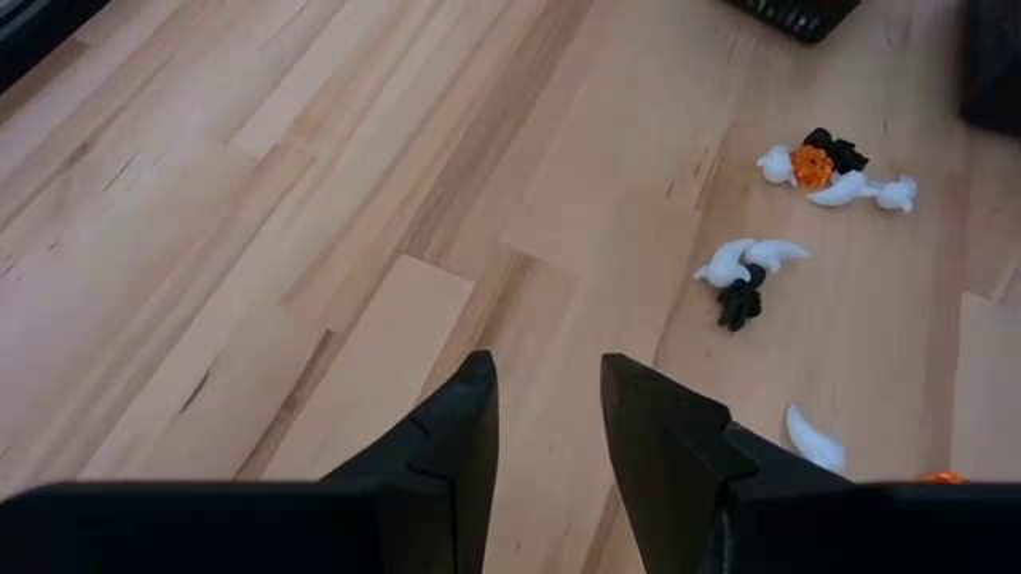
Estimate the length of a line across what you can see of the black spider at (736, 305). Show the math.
Real size ≈ 3.1 cm
Edge pixels: (718, 323), (763, 281)
Size in the image = √((763 − 718)² + (323 − 281)²) = 62 px
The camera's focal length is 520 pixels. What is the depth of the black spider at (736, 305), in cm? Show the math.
Distance = focal length × real size / size in the image = 520 × 3.1 / 62 = 26.0 cm
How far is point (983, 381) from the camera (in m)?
0.25
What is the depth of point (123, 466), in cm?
21.7
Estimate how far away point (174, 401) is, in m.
0.23
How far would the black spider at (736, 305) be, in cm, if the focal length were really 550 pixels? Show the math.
Distance = focal length × real size / size in the image = 550 × 3.1 / 62 = 27.5 cm
